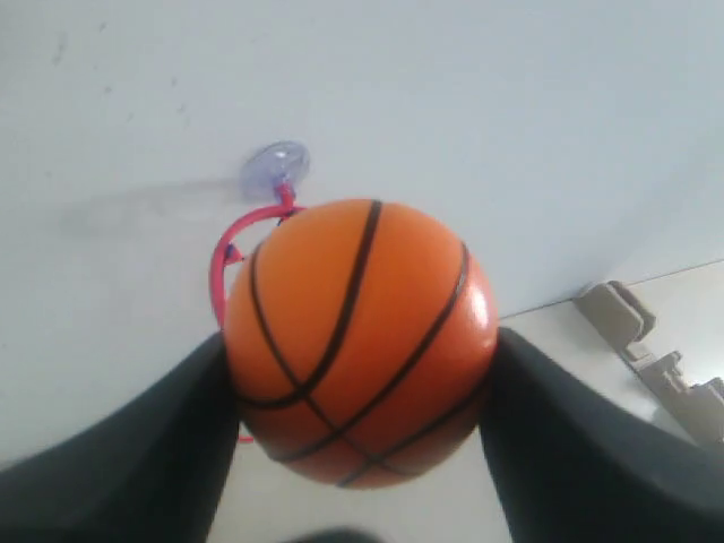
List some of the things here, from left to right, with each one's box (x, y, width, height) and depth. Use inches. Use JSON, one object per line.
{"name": "pink toy basketball hoop", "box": [209, 141, 100, 187], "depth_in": 10.9}
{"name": "clear suction cup", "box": [241, 141, 69, 59], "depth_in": 10.9}

